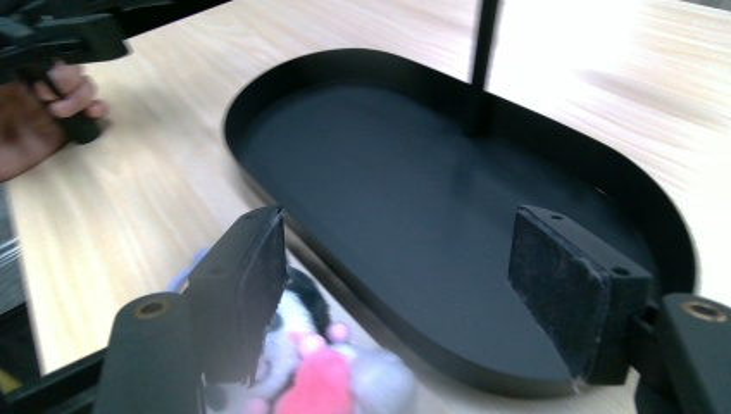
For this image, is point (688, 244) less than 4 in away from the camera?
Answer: No
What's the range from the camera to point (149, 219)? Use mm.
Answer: Roughly 244 mm
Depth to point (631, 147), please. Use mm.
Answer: Roughly 251 mm
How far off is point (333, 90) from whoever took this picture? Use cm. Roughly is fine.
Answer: Roughly 32 cm
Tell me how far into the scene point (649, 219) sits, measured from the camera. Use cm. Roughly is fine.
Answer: Roughly 19 cm
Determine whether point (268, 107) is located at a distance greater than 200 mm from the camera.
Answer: Yes
